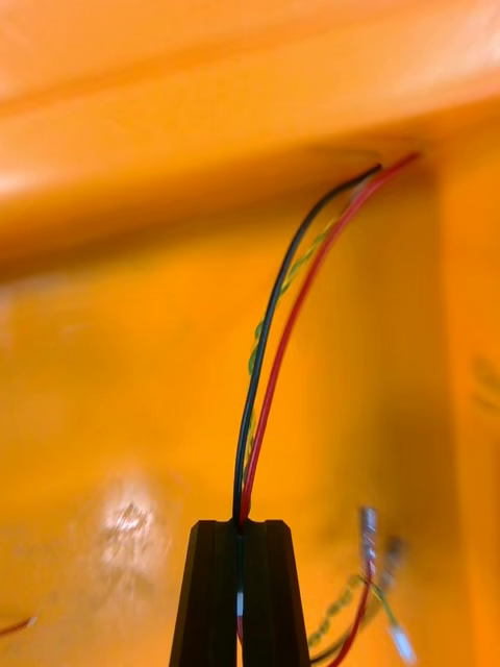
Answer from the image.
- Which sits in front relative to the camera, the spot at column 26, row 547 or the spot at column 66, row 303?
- The spot at column 66, row 303
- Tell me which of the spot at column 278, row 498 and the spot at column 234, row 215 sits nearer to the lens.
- The spot at column 234, row 215
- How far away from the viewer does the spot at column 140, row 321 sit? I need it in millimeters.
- 138 millimeters
